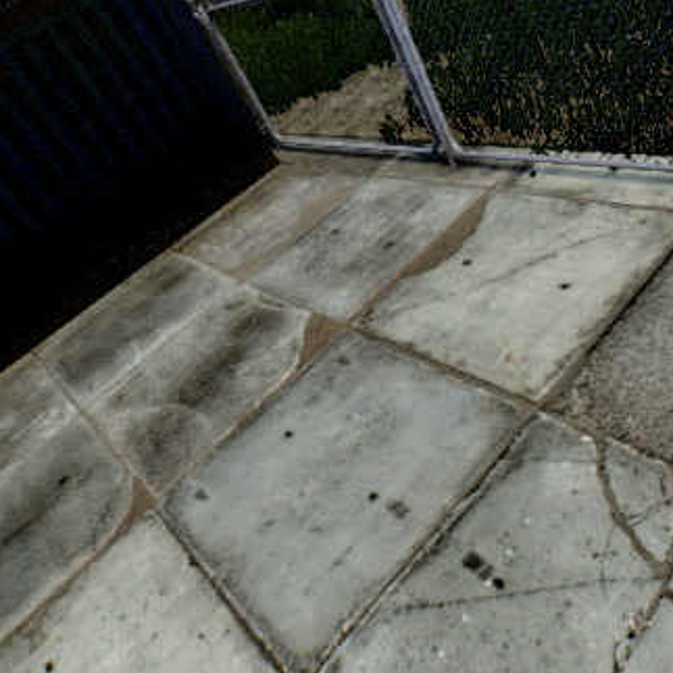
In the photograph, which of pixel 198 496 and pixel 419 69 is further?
pixel 419 69

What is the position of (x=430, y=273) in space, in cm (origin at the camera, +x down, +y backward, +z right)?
(-55, -562, 82)

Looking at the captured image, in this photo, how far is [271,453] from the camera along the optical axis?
488cm

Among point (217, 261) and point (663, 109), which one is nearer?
point (663, 109)

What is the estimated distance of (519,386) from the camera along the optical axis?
4202mm

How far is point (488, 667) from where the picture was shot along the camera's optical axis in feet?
10.1

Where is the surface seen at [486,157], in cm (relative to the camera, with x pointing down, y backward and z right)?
(-179, -639, 151)

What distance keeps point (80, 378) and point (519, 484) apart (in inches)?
199

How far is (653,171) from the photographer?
17.1 ft

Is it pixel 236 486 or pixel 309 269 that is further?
pixel 309 269

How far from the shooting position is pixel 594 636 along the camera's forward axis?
2.94 metres

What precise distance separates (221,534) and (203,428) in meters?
1.17

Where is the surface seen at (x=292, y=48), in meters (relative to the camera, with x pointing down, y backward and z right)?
(-6.52, -14.68, -0.95)

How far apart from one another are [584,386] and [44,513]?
429 centimetres

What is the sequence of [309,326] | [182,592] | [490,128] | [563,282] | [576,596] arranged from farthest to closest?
[490,128] → [309,326] → [563,282] → [182,592] → [576,596]

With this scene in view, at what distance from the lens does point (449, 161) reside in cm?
691

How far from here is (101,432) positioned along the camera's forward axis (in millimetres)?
6191

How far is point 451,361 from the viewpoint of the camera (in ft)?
15.4

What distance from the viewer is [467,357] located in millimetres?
4631

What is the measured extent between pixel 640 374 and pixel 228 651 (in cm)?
278

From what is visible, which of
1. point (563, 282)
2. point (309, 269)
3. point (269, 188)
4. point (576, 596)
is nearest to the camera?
point (576, 596)

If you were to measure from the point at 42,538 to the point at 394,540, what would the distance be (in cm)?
301

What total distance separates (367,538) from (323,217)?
4320 mm
